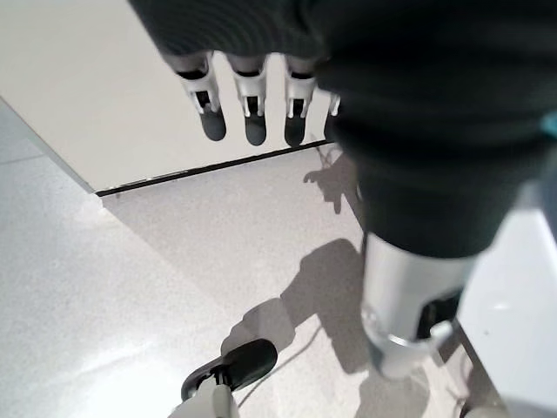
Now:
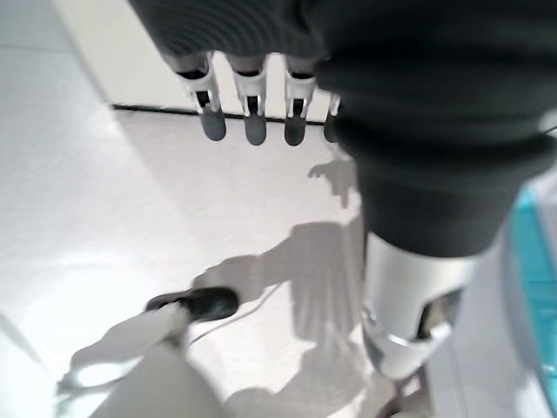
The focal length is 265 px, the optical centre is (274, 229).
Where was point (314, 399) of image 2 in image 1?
out of view
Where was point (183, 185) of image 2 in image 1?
[186, 249]
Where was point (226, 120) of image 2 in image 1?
[210, 174]
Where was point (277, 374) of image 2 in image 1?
[337, 416]
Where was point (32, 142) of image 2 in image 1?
[28, 252]
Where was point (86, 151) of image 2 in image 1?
[83, 245]
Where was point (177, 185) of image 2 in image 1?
[180, 251]
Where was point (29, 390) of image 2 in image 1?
out of view
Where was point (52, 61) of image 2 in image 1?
[29, 169]
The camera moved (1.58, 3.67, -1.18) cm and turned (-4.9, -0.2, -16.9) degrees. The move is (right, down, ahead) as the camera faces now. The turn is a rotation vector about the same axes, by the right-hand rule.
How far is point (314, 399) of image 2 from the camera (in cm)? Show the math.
In image 1: out of view, so can't triangulate
Estimated depth ≈ 59.4 cm
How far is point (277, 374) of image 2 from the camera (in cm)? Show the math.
In image 1: (337, 416)
Lens distortion: small
With the camera's turn undone = (337, 416) rotated by (4.9, 0.2, 16.9) degrees = (284, 394)
Parallax in y = 394 − 374 = 20 px
Pixels from centre = 394 − 229 = 165 px
Depth = (focal length × move down − pixels from centre × move ahead) / parallax = (265 × 3.67 − 165 × (-1.18)) / 20 = (972.55 − (-194.7)) / 20 = 1167.25 / 20 = 58.4 cm
